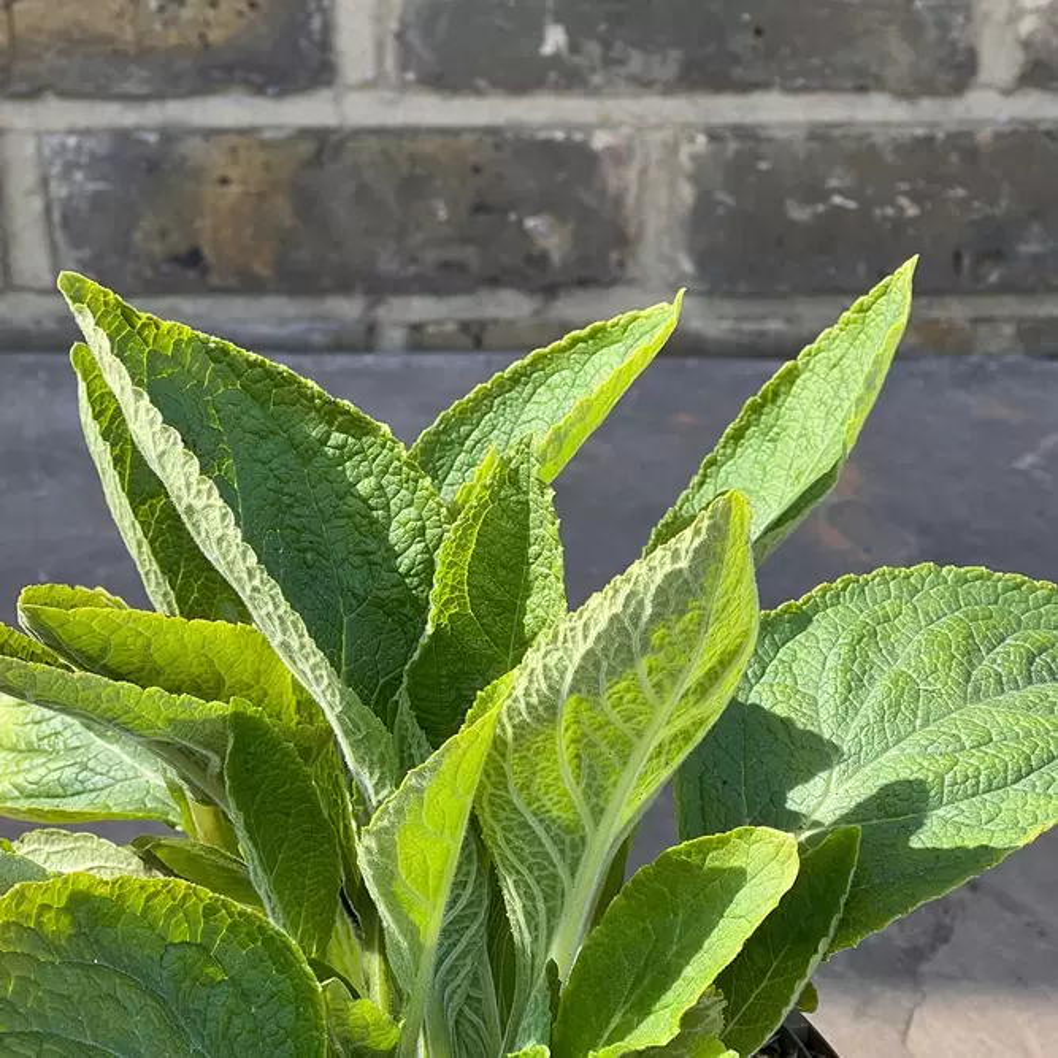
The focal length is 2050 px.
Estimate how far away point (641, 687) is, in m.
0.291
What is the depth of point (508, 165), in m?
0.758
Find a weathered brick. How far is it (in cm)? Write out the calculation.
Pixel: (338, 211)
Endpoints: (53, 207), (624, 211)
Size in pixels = √((624 - 53)² + (211 - 207)²) = 571 px
True size ≈ 21.3 cm
Depth = focal length × true size / size in pixels = 2050 × 21.3 / 571 = 76.5 cm
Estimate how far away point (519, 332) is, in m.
0.789
